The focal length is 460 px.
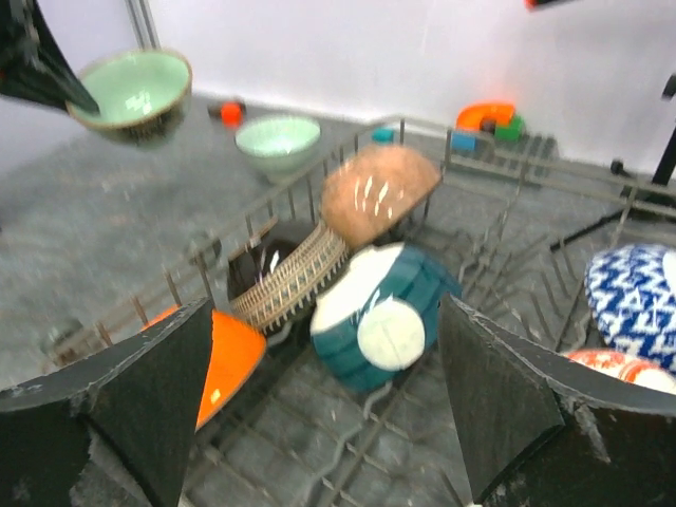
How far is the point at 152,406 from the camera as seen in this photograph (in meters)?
0.097

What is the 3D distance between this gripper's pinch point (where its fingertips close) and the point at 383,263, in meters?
0.155

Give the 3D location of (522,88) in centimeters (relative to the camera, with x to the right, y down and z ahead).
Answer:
(25.1, -22.6, 62.6)

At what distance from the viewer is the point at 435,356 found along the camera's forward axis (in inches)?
14.86

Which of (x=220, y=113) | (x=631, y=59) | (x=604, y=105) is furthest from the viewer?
(x=220, y=113)

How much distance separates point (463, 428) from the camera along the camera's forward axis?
0.397ft

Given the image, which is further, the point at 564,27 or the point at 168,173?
the point at 168,173

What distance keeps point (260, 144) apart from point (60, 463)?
1.915 ft

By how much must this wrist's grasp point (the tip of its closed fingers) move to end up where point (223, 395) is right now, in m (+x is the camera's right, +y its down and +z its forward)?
(-0.062, 0.065, 0.113)

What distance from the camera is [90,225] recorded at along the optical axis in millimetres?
552

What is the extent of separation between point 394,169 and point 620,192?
32.6cm

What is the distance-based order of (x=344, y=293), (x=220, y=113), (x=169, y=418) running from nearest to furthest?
(x=169, y=418) → (x=344, y=293) → (x=220, y=113)

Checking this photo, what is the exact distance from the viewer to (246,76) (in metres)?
0.842

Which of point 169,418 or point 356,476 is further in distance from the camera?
point 356,476

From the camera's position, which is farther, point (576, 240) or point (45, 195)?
point (45, 195)

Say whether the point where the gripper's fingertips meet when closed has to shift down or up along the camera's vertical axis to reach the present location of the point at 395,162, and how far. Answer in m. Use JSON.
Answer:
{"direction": "up", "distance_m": 0.096}

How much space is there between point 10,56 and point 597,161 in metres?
0.668

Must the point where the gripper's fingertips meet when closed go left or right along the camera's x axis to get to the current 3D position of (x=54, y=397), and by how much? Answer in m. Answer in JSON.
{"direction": "left", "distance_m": 0.039}

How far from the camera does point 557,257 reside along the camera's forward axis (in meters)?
0.462

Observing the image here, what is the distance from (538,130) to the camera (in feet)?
2.119

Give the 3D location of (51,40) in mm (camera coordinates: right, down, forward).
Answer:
(-264, -196, 413)

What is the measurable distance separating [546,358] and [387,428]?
257 mm

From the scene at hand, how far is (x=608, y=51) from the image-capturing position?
55.4cm

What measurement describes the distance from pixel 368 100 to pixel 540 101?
0.861 feet

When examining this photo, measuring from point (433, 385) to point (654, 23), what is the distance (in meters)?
0.487

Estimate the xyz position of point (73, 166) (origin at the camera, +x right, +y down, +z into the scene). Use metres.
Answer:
(-0.399, -0.131, 0.677)

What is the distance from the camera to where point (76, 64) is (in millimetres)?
795
